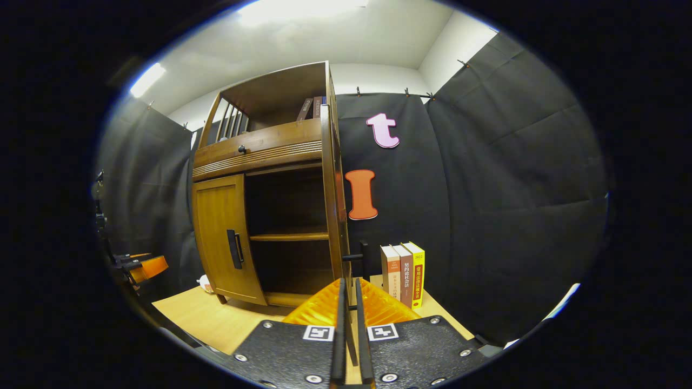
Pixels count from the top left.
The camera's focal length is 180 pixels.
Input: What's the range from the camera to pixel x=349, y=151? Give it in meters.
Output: 1.03 m
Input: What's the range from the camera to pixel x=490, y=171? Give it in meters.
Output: 0.67 m
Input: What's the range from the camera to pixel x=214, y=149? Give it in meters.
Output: 0.50 m
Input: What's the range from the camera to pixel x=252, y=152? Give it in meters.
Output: 0.49 m
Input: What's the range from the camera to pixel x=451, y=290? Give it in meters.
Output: 0.87 m
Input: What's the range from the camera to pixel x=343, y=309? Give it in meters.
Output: 0.09 m
